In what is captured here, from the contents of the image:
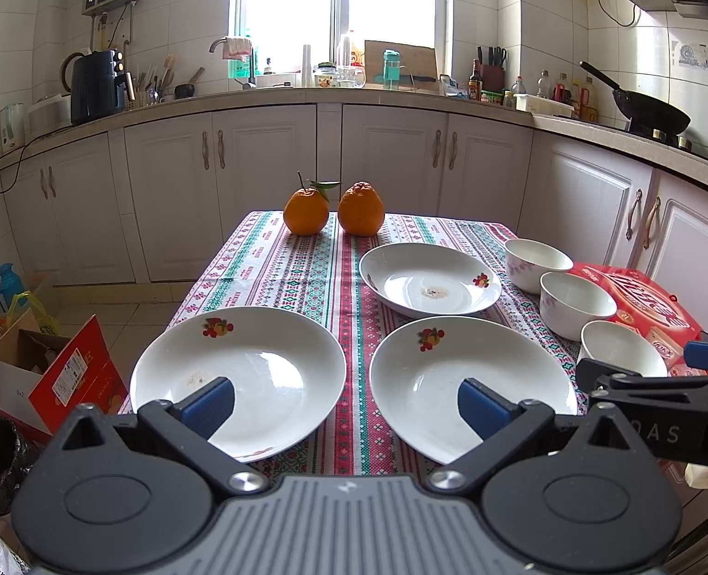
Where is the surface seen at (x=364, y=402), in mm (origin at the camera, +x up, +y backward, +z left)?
(-98, -280, -9)

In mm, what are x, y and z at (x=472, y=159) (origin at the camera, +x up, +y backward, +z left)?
(491, -1199, -454)

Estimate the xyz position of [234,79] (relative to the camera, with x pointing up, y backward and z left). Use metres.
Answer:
(1.007, -1.359, 0.568)

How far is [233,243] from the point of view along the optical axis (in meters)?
0.557

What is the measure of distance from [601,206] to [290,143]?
41.20 inches

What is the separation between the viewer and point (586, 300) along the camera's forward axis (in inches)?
15.21

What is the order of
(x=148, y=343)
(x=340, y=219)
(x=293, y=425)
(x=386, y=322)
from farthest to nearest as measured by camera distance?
(x=148, y=343) > (x=340, y=219) > (x=386, y=322) > (x=293, y=425)

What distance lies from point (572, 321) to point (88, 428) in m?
0.418

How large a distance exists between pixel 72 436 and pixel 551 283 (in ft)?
1.574

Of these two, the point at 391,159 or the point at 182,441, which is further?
the point at 391,159

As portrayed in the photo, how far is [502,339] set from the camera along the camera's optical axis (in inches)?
12.66

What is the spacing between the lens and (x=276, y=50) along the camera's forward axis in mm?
1394

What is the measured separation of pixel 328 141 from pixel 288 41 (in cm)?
80.6

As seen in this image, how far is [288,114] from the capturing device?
1065mm

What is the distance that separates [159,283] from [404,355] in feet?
4.462

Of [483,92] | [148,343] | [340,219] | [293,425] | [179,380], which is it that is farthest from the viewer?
[483,92]

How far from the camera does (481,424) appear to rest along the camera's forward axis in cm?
11.5

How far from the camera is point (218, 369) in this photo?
299 mm

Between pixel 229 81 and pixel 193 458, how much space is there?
1.762 m

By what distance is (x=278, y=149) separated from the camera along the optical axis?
1.128 meters

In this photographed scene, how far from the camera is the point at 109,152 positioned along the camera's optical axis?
1.018 m

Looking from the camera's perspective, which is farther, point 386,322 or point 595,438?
point 386,322

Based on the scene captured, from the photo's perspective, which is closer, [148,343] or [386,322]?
[386,322]
